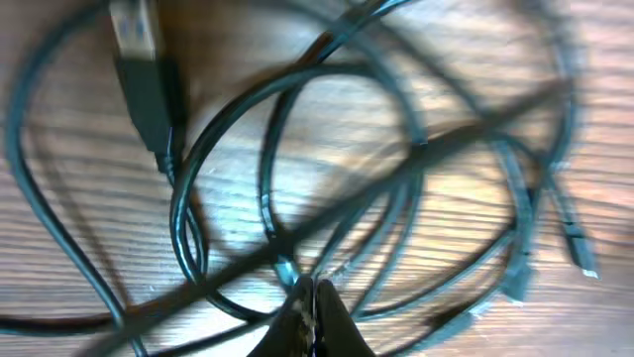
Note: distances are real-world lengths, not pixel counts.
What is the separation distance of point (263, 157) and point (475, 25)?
8.7 centimetres

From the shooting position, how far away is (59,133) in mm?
101

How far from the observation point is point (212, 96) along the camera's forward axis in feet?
0.34

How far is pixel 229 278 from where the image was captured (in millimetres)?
142

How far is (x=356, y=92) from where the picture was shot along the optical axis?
11.3 centimetres

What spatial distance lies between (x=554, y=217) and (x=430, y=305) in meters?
0.08

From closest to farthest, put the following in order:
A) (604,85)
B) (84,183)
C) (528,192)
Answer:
(84,183)
(604,85)
(528,192)

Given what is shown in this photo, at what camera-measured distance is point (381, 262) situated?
0.16 m

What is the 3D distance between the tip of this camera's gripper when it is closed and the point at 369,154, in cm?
5.8

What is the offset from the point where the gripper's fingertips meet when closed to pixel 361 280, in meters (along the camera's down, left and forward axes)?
(0.016, -0.022, 0.065)

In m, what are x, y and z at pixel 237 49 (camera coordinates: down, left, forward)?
(-0.040, 0.025, 0.099)

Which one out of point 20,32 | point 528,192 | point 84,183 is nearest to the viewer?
point 20,32

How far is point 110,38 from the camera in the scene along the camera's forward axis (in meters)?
0.09

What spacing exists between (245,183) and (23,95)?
71mm

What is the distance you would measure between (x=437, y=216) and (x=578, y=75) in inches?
3.13

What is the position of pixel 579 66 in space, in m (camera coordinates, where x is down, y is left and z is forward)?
(-0.044, -0.103, 0.126)

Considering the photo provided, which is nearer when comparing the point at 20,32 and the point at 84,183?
the point at 20,32

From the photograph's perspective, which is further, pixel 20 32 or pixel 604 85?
pixel 604 85

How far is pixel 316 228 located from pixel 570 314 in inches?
8.19

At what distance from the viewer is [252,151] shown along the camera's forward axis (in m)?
0.12

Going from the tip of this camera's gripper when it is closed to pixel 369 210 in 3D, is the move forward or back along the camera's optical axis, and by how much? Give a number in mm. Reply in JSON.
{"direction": "forward", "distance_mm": 44}

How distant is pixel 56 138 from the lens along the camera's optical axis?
0.10 metres

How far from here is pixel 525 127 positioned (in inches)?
5.32

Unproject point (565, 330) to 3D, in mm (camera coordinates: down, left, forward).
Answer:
(110, -180, 231)

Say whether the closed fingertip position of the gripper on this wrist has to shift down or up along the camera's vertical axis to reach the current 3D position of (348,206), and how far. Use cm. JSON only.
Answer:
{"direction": "up", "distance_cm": 2.2}

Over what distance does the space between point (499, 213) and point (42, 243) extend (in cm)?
19.5
